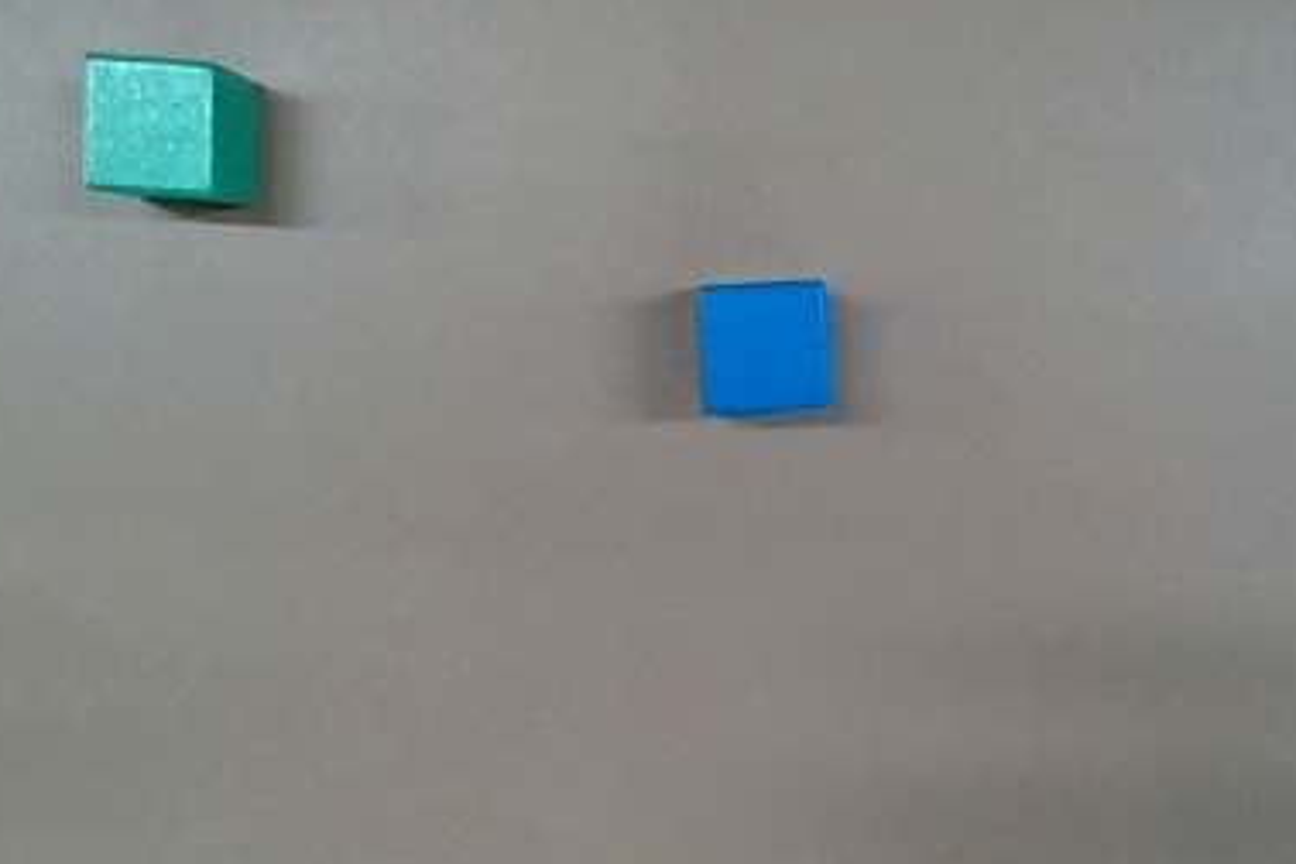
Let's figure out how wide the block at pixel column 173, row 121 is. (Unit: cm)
6.5 cm
